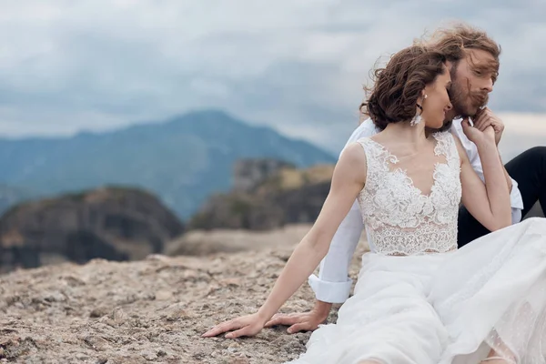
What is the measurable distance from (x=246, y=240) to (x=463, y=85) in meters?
17.1

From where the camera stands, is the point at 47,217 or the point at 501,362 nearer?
the point at 501,362

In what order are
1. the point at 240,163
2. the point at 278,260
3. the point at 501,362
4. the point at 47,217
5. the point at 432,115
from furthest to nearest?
the point at 240,163
the point at 47,217
the point at 278,260
the point at 432,115
the point at 501,362

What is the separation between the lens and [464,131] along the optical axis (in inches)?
165

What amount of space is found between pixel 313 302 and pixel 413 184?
139cm

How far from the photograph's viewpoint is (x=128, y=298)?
593 centimetres

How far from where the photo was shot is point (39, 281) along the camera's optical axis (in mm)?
6887

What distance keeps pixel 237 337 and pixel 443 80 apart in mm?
1712

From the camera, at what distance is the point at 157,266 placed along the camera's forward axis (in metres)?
6.94

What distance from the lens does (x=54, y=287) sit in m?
6.37

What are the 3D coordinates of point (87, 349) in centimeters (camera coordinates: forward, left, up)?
(378, 94, -85)

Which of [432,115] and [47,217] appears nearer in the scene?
[432,115]

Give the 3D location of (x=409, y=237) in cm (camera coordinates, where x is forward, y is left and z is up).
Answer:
(378, -69, -28)

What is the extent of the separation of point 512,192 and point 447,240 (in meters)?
0.75

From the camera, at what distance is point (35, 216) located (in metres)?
32.3

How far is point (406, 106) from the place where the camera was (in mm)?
3717

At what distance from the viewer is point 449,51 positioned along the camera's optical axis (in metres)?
4.12

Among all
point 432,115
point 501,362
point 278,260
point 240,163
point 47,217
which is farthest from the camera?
point 240,163

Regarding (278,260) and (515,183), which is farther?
(278,260)

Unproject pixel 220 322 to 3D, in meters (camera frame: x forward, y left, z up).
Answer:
(4.42, 0.31, -0.83)

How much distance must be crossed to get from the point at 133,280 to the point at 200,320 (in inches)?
85.6

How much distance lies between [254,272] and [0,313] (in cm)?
195

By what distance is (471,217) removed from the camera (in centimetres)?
445
